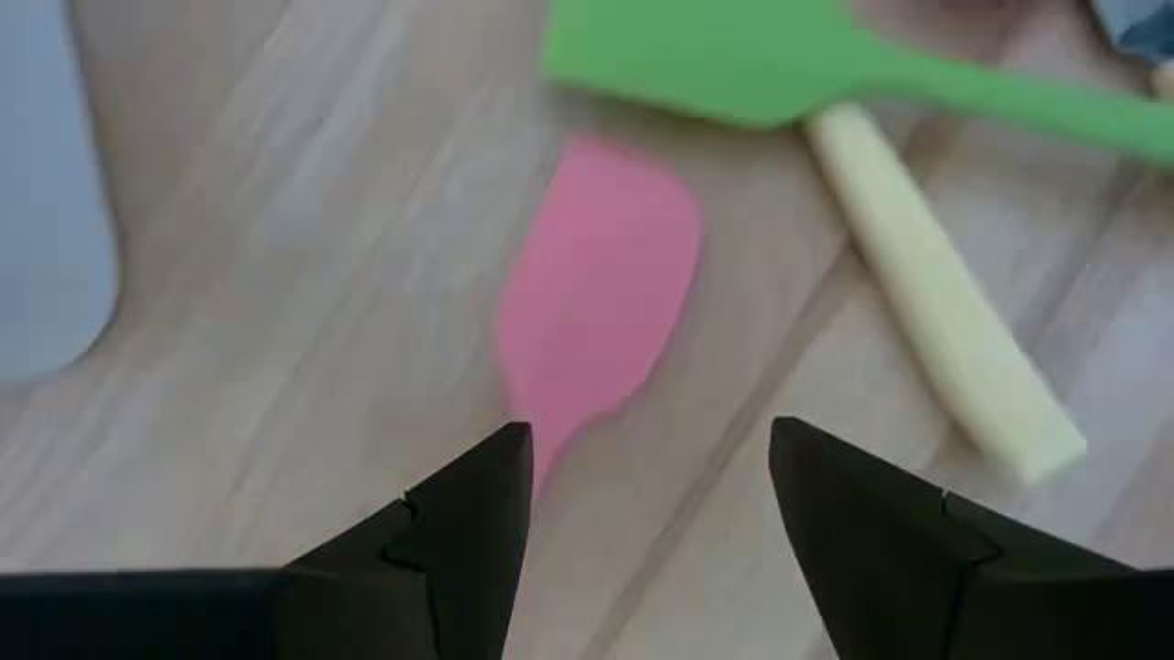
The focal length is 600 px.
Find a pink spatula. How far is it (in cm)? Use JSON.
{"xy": [597, 292], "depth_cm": 13.3}
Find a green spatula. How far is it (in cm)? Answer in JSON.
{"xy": [828, 74], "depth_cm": 12.4}
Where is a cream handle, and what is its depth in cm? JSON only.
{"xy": [936, 314], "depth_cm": 12.8}
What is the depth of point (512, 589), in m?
0.09
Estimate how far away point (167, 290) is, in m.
0.13
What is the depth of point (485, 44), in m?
0.14
